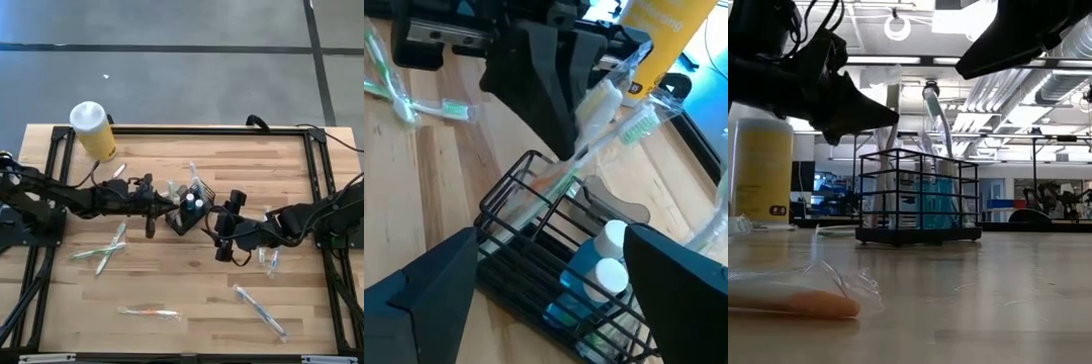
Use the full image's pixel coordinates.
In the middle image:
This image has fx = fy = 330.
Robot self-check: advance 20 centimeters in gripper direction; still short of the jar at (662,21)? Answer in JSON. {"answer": true}
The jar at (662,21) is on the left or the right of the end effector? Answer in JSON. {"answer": "right"}
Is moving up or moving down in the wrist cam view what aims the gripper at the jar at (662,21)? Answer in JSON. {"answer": "up"}
